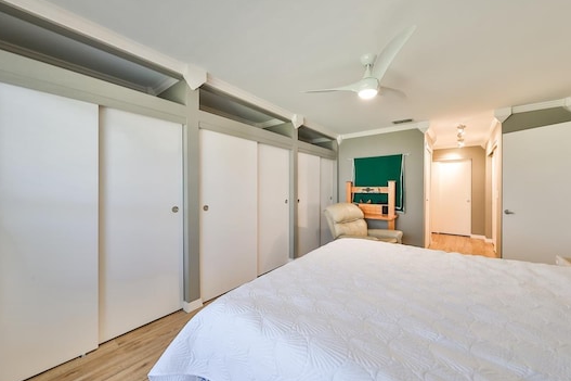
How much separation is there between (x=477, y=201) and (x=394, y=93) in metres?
4.25

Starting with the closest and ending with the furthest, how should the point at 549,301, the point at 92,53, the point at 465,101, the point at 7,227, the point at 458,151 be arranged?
the point at 549,301
the point at 7,227
the point at 92,53
the point at 465,101
the point at 458,151

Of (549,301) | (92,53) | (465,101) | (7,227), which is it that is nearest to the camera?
(549,301)

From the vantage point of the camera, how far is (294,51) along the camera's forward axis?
1.79 meters

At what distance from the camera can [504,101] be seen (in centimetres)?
255

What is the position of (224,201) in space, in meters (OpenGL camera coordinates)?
(-0.66, -0.12, -2.52)

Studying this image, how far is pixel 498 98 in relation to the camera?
8.11 feet

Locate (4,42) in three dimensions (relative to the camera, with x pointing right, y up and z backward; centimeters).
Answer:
(-211, 112, -180)

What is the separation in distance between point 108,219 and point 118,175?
354 mm

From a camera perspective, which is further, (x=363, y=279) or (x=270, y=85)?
(x=270, y=85)

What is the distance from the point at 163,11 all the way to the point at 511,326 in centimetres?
249

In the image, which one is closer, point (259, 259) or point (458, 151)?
point (259, 259)

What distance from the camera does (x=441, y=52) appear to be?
170cm

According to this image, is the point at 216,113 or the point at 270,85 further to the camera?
the point at 216,113

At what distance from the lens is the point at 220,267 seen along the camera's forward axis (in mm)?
2490

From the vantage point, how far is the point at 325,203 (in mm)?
4203

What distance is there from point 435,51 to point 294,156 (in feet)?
6.79

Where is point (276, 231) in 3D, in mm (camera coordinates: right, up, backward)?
(-102, -591, -3187)

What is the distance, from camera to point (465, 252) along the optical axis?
12.7 ft

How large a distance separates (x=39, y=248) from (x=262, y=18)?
208 centimetres

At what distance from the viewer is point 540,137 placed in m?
2.37

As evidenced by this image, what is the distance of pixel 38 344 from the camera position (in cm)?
153

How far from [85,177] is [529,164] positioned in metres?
4.44
